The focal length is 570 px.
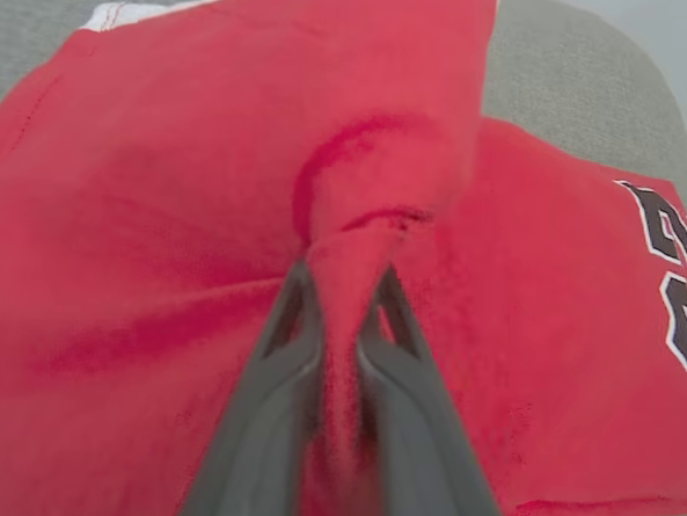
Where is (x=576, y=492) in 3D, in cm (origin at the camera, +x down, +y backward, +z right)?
(8.0, -18.9, 8.0)

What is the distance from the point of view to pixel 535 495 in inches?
7.36

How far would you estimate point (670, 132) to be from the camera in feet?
1.036

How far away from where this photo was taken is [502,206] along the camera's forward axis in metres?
0.201

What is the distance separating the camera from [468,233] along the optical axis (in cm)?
19.4

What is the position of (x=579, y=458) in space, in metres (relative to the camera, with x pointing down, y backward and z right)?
(0.069, -0.190, 0.081)

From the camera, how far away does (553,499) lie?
18.8 cm

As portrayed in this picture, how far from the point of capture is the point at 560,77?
0.305m

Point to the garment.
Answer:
(174, 202)

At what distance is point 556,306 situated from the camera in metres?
0.195

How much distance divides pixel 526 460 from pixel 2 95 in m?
0.222

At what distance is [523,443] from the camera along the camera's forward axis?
0.187 meters
